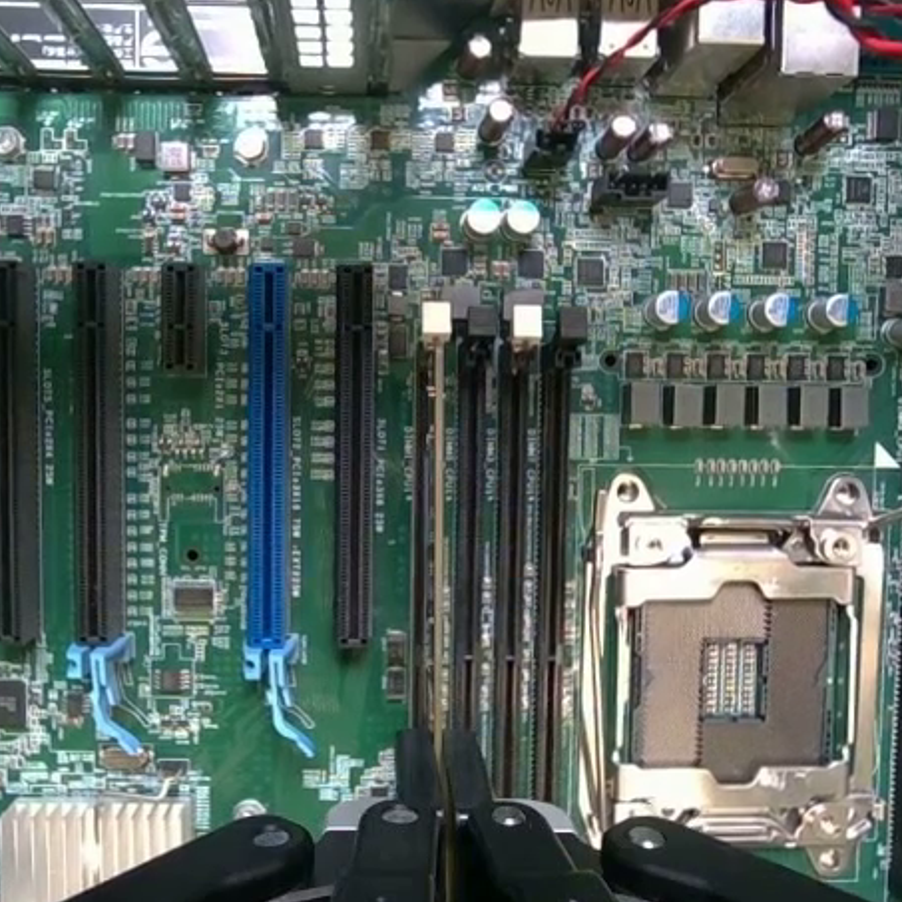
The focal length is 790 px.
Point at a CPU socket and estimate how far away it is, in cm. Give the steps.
Pixel: (731, 648)
Opposite edges: (582, 675), (879, 675)
Span in pixels = 879 - 582 = 297 px
Real span ≈ 7.8 cm
Depth = focal length · real span / span in pixels = 790 · 7.8 / 297 = 20.7 cm
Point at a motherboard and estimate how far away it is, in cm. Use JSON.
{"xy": [257, 435], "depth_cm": 18.8}
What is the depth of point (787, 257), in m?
0.196
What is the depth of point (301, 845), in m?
0.091
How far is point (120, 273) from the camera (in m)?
0.192
